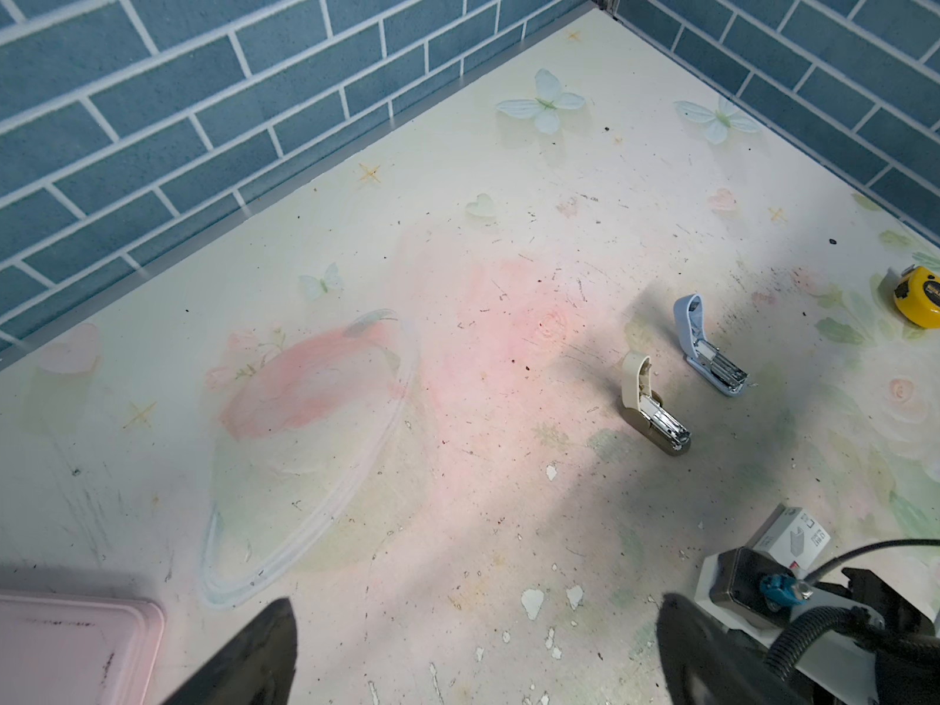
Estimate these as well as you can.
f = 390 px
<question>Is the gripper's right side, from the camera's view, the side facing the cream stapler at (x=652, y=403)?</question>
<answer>Yes</answer>
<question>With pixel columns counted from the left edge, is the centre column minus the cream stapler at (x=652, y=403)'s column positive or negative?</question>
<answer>Negative</answer>
